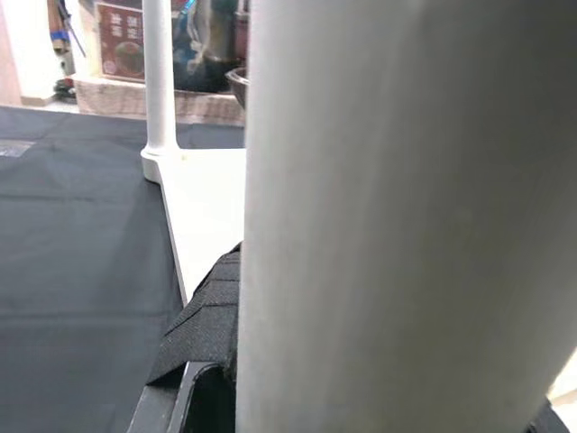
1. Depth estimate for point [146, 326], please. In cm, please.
The depth is 26.7 centimeters.
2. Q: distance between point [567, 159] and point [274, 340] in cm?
Roughly 4.9 centimeters in a straight line.
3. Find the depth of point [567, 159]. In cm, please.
4.4 centimeters.
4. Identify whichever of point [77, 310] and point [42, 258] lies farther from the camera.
Point [42, 258] is farther.
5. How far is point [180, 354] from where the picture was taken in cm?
Roughly 6.7 centimeters from the viewpoint.
